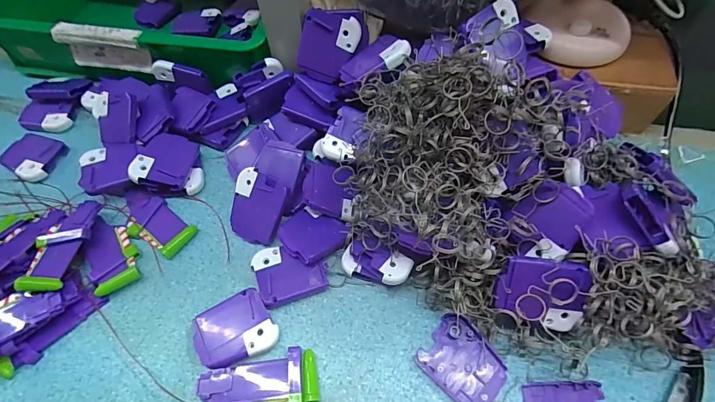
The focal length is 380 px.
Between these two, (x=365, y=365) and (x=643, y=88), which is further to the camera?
(x=643, y=88)

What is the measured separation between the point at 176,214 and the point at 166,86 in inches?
6.05

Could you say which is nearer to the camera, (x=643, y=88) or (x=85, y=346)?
(x=85, y=346)

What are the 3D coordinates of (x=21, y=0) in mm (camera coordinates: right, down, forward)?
(-420, -251, 467)

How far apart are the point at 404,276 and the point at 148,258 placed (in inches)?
9.22

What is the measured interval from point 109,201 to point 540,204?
1.313ft

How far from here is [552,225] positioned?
289 mm

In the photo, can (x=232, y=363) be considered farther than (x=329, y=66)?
No

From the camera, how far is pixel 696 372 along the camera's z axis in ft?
0.95

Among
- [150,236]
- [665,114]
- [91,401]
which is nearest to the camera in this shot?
[91,401]

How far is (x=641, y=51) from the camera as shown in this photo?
0.39 metres

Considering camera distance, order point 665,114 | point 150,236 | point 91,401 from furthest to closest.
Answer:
point 665,114, point 150,236, point 91,401

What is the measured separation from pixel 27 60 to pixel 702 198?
751 millimetres

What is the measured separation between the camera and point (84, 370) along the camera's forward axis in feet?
0.98

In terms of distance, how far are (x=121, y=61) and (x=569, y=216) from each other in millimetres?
477

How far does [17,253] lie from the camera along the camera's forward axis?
32.8 cm

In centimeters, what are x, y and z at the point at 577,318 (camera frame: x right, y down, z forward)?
(15.9, 8.5, 28.1)

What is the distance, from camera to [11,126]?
16.59 inches

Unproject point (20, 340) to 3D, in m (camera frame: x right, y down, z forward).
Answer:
(-0.269, 0.111, 0.295)

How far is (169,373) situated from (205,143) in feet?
0.74

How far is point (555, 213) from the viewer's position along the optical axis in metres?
0.29

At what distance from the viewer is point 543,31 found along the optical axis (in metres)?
0.36

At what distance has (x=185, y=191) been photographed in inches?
14.66
